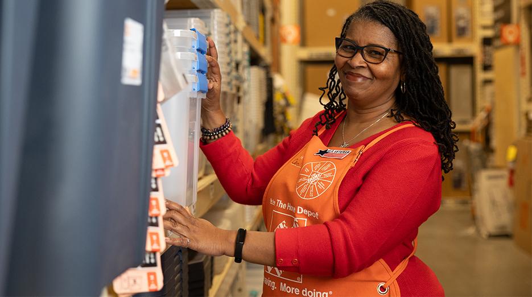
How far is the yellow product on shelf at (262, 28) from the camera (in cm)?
367.5
